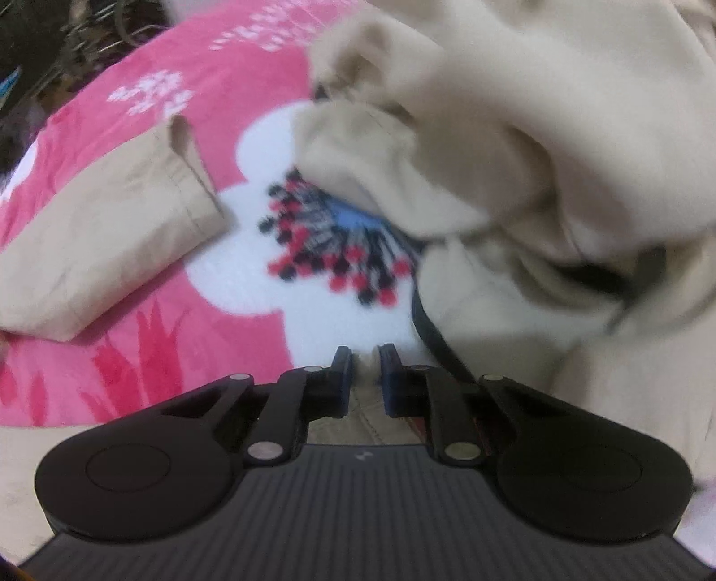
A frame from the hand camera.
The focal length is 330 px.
Find how much deeper the point at (97, 418) is than the point at (548, 346) in this image. Give it in meters.
Answer: 0.024 metres
Straight-line distance, the point at (406, 200) to the point at (97, 418)? Give it in meters.
Answer: 0.244 metres
Need depth of the point at (497, 240) from the camera. Give it in meters.
Answer: 0.154 metres
Tell me the distance from the viewpoint to the point at (406, 200). Give it in meters.
Answer: 0.167 metres
Which sits closer to the camera, the point at (304, 33) or the point at (182, 199), in this frame?
Answer: the point at (182, 199)
What's the distance from my viewpoint to the point at (350, 285)? Give it in meters.
Answer: 0.182 metres
How far is it from the point at (350, 285) over to the point at (304, 33)? Give it in meters.
Answer: 0.291 metres
